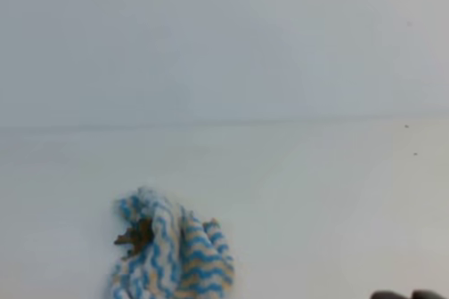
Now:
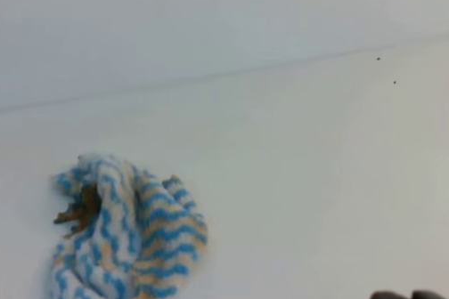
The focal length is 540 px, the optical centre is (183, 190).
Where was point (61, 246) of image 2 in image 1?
[118, 267]
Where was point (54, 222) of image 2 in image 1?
[114, 242]
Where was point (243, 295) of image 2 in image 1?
out of view
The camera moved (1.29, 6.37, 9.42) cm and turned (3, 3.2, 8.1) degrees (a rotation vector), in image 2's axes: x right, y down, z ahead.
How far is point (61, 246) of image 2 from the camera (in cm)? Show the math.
In image 1: (118, 267)
Lens distortion: small
Without the rotation = (118, 267) rotated by (-3, -3.2, -8.1) degrees = (100, 307)
Parallax in y = 307 - 246 = 61 px
Pixels from centre = 307 - 190 = 117 px
Depth = (focal length * move down - pixels from centre * move ahead) / parallax = (540 * 6.37 - 117 * 9.42) / 61 = (3439.8 - 1102.14) / 61 = 2337.66 / 61 = 38.3 cm
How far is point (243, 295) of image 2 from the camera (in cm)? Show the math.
In image 1: out of view, so can't triangulate
Depth ~ 32.8 cm
